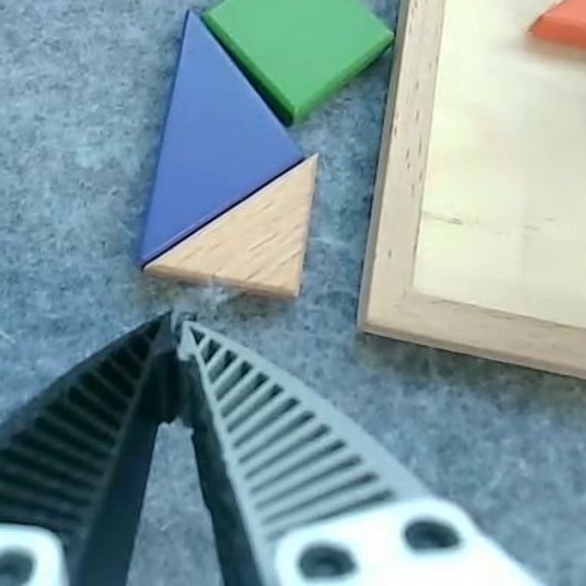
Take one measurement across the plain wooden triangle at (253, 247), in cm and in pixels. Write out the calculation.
Actual size ≈ 2.2 cm
Endpoints: (229, 211), (286, 298)
Apparent size = √((286 - 229)² + (298 - 211)²) = 104 px
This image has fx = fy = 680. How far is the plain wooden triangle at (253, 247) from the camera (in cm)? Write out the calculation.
Distance = focal length × actual size / apparent size = 680 × 2.2 / 104 = 14.4 cm
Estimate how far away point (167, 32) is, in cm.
16.4
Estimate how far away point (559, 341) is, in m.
0.151
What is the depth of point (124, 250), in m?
0.148
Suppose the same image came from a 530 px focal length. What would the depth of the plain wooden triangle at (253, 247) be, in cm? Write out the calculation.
Distance = focal length × actual size / apparent size = 530 × 2.2 / 104 = 11.2 cm
